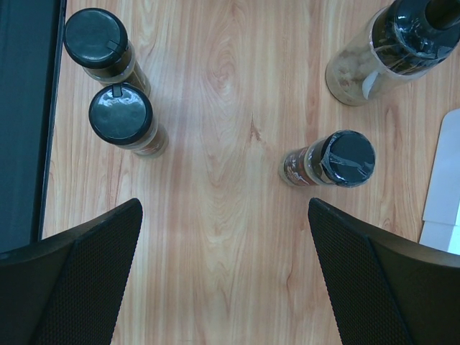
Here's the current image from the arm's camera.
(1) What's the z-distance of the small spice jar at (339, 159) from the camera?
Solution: 19.2 cm
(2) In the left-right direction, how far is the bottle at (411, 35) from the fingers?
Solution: Right 13.4 cm
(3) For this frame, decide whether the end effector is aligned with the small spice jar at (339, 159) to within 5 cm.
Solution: No
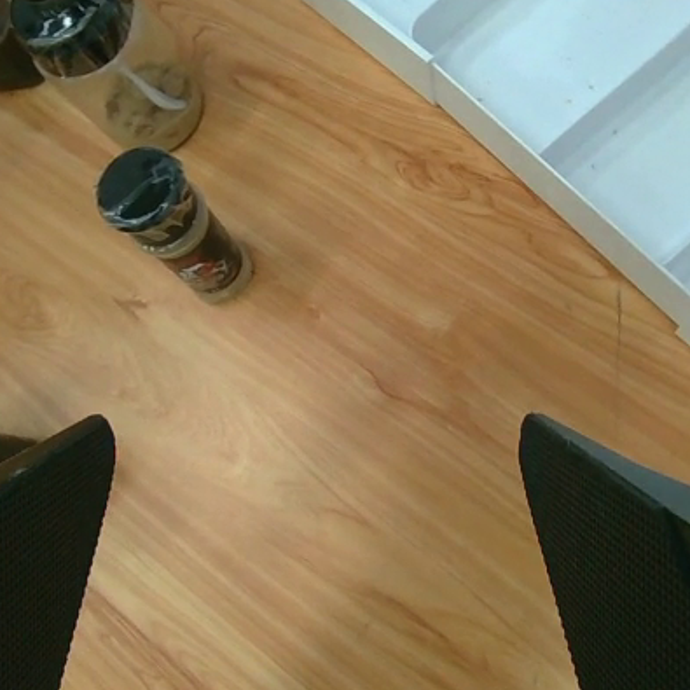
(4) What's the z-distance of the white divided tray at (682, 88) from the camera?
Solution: 35.3 cm
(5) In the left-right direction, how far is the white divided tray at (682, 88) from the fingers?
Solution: Right 19.0 cm
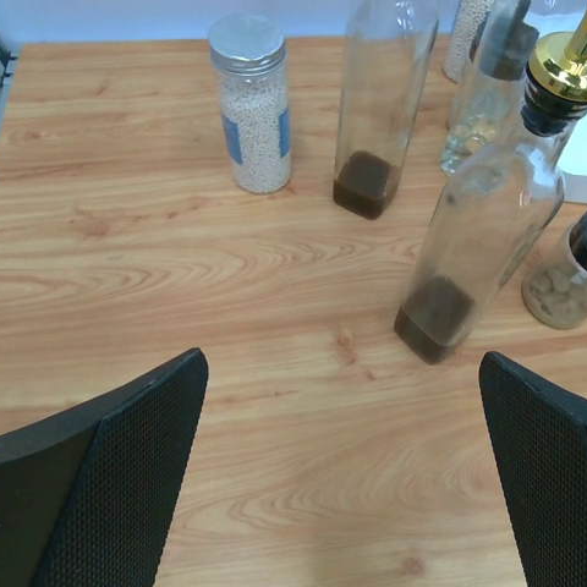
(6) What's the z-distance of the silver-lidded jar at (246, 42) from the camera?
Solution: 35.4 cm
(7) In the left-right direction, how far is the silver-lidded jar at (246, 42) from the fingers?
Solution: Left 7.5 cm
